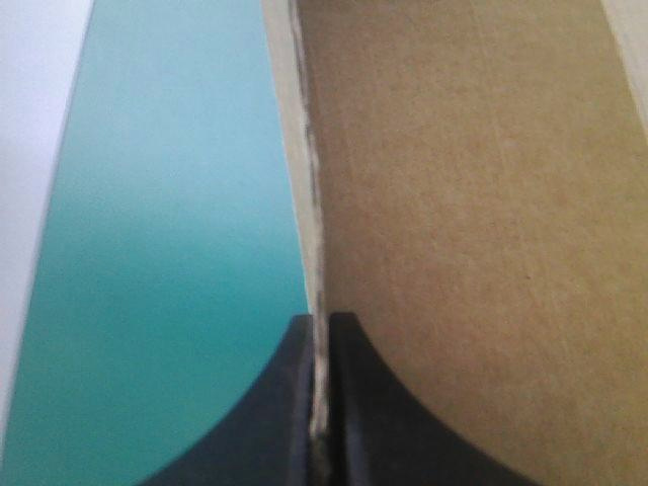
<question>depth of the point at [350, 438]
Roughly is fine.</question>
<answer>Roughly 7 centimeters.</answer>
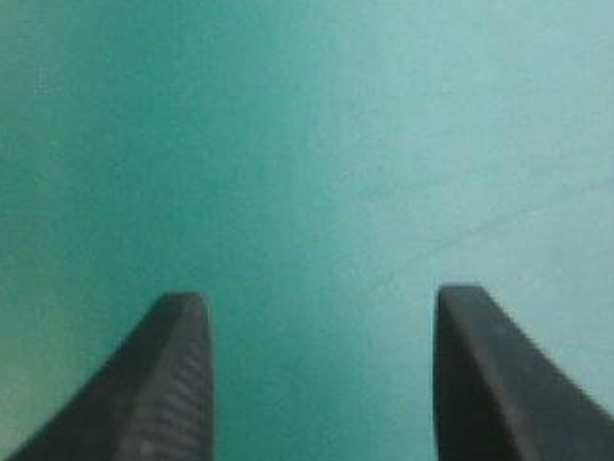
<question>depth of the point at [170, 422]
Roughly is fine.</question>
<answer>Roughly 10 centimeters.</answer>
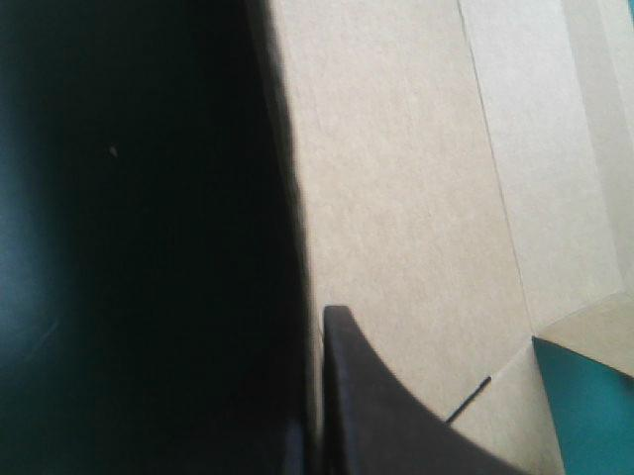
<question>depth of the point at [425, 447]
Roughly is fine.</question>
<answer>Roughly 6 centimeters.</answer>
